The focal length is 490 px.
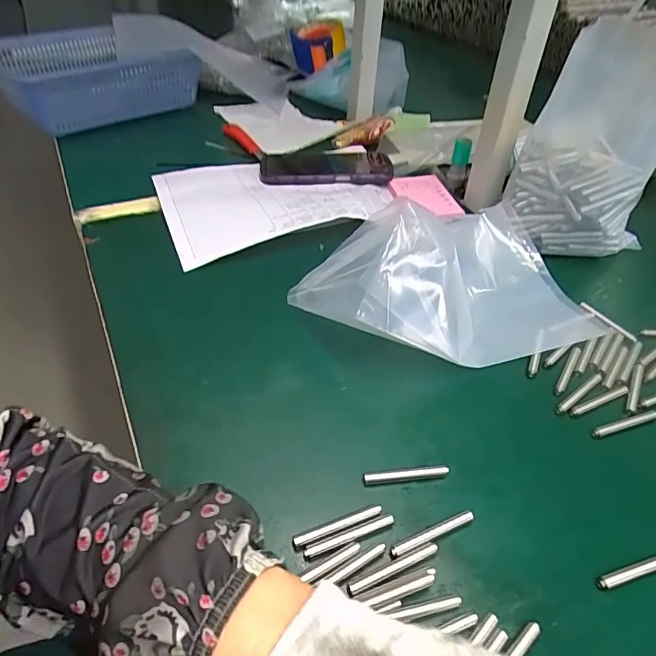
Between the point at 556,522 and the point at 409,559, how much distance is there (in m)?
0.11

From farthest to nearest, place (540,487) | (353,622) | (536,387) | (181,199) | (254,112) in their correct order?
(254,112) → (181,199) → (536,387) → (540,487) → (353,622)

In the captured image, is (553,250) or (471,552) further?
(553,250)

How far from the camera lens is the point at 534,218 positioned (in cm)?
52.8

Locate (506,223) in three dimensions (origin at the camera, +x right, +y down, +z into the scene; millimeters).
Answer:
(197, -115, 544)

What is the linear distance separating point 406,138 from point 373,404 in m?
0.51

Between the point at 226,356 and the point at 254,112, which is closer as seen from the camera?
the point at 226,356

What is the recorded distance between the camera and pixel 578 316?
1.535 ft

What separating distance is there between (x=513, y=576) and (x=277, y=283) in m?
0.31

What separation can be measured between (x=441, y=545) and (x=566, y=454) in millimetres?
129

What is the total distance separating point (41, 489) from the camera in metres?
0.23

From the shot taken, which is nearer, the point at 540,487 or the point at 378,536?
the point at 378,536

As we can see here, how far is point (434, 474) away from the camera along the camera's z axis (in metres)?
0.34

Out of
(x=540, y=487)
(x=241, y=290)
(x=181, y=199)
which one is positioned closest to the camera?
(x=540, y=487)

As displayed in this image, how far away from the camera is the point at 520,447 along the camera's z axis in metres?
0.36

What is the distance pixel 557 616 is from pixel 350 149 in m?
0.62

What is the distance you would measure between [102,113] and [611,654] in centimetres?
85.2

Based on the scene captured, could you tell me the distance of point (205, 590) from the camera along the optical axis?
197 millimetres

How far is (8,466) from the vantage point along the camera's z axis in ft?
0.75

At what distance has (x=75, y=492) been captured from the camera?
228 millimetres

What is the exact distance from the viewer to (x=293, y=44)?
1.05 m

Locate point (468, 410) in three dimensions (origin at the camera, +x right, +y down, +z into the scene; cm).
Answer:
(10.8, 6.3, 37.8)

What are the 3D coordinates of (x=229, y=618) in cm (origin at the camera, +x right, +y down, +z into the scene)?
(-3.8, 11.3, 19.1)
